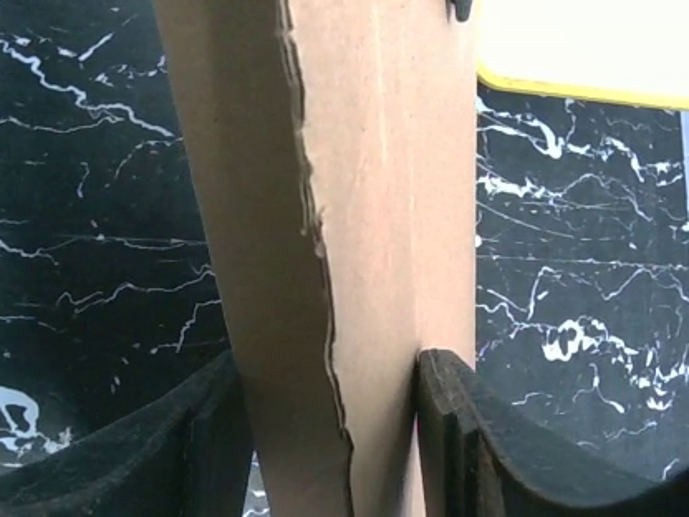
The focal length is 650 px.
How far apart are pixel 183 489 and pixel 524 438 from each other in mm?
48

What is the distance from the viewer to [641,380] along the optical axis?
45.6 cm

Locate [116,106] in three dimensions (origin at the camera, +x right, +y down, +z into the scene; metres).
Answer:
(-0.088, -0.058, 0.258)

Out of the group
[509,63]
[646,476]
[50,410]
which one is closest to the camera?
[50,410]

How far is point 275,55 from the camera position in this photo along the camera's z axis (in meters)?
0.078

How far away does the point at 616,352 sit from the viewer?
0.441m

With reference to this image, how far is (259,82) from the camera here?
0.080 metres

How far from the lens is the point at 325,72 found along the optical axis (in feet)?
0.281

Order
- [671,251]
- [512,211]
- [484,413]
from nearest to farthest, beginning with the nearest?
1. [484,413]
2. [512,211]
3. [671,251]

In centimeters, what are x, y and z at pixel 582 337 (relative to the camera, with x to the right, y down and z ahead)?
(15.6, 5.2, 42.0)

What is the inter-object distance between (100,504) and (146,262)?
0.668 ft

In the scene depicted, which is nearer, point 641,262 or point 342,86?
point 342,86

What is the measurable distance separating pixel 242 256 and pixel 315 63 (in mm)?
28

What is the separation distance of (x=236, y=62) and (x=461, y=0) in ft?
0.273

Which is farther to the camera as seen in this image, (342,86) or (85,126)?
(85,126)

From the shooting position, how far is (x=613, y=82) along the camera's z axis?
1.132ft

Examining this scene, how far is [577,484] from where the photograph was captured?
2.65 inches

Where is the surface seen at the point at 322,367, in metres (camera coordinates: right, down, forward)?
(-0.003, 0.016, 0.098)

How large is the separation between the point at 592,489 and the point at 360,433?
50 mm

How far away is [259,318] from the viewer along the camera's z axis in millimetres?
98

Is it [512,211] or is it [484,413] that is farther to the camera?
[512,211]

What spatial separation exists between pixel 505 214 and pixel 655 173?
18.4 cm

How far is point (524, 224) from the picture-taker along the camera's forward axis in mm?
395
